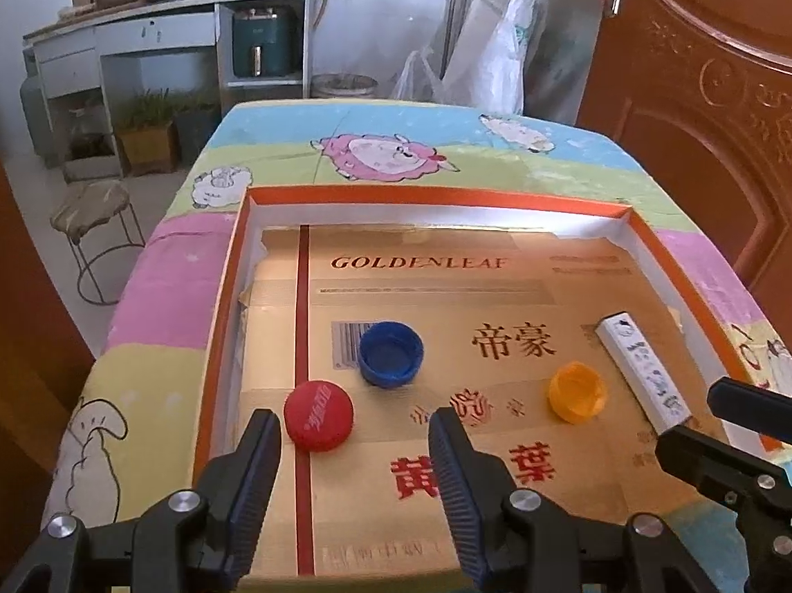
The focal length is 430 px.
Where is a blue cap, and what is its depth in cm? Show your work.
Pixel: (391, 353)
Edge pixels: (357, 355), (423, 355)
Apparent span = 423 − 357 = 66 px
Physical span ≈ 3.1 cm
Distance = focal length × physical span / apparent span = 430 × 3.1 / 66 = 20.2 cm
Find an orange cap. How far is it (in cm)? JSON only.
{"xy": [575, 391], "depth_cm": 18.8}
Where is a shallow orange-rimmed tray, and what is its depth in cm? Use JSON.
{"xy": [227, 312], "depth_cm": 20.2}
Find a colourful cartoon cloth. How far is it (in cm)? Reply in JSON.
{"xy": [403, 157], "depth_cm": 38.2}
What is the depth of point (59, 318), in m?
0.18
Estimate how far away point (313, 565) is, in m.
0.14
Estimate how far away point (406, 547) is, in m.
0.15
